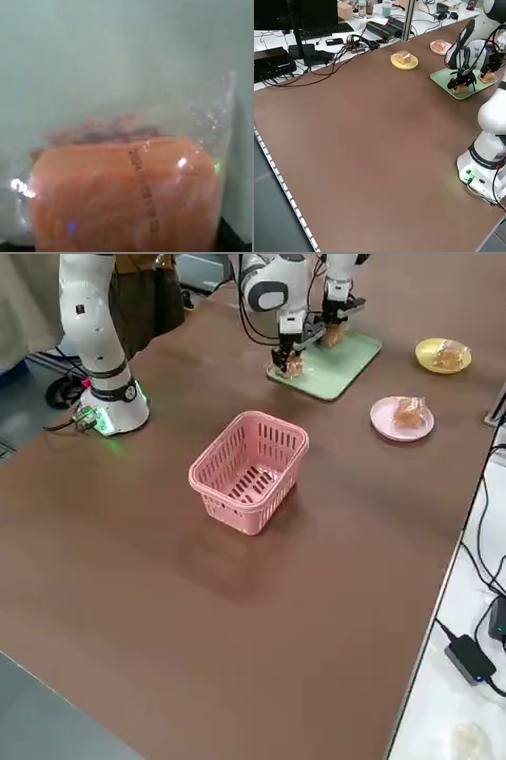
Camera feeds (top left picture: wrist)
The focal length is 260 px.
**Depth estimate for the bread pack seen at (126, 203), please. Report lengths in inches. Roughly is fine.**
4 in.

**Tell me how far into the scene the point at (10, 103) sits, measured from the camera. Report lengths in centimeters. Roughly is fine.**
13 cm.

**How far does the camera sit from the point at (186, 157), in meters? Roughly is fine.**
0.11 m.

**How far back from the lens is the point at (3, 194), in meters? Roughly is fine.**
0.13 m.

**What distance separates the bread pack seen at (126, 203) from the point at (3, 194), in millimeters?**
67 mm.

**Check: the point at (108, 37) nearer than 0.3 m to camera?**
Yes.

